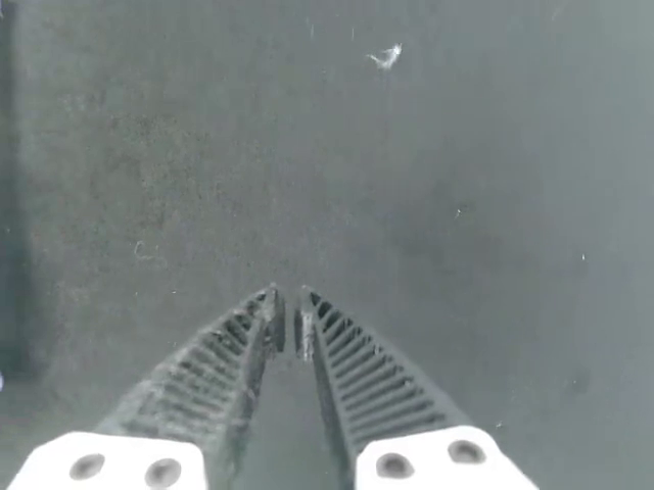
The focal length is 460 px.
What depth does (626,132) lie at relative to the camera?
1.103 feet

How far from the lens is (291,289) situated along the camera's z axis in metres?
0.273

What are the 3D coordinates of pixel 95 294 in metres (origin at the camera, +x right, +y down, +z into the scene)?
(-0.121, 0.030, 0.250)

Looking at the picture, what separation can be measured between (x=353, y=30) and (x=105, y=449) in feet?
0.929

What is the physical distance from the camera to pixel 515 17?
1.060 feet

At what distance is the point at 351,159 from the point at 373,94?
4.6cm

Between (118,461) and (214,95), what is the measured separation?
236mm

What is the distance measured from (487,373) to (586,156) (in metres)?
0.167

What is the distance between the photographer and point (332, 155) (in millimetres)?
288

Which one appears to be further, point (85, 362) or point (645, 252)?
point (645, 252)

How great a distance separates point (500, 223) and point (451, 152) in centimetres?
5.7

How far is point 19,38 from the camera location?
0.252m

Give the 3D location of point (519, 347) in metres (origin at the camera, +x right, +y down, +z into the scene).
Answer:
(0.129, 0.071, 0.303)

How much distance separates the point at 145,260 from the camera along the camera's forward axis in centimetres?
25.7

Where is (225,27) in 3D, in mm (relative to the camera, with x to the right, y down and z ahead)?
(-57, -126, 278)

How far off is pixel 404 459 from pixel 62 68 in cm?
27.0

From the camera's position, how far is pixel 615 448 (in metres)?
0.310

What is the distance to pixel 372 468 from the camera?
7.4cm

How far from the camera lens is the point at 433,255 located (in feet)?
0.973
